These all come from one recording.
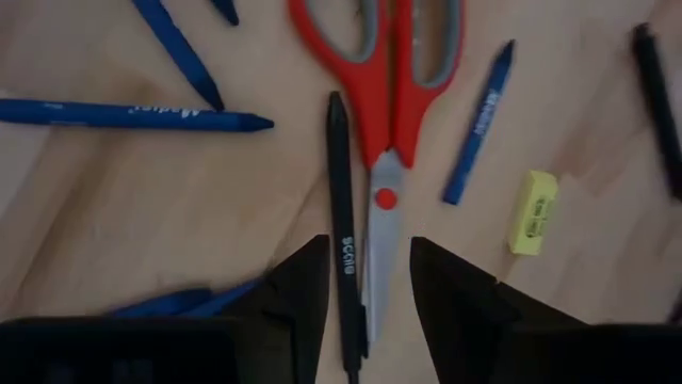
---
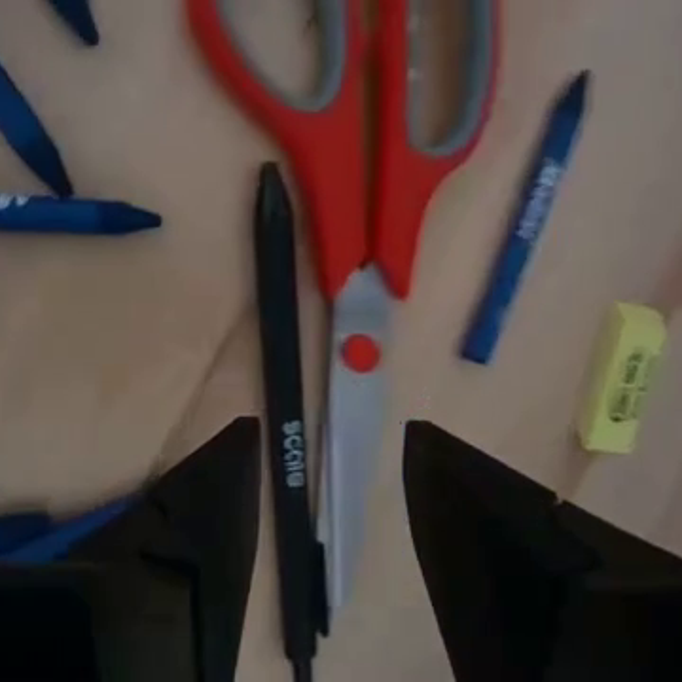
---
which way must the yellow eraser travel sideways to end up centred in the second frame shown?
Left
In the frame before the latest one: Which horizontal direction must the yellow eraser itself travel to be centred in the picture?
Left
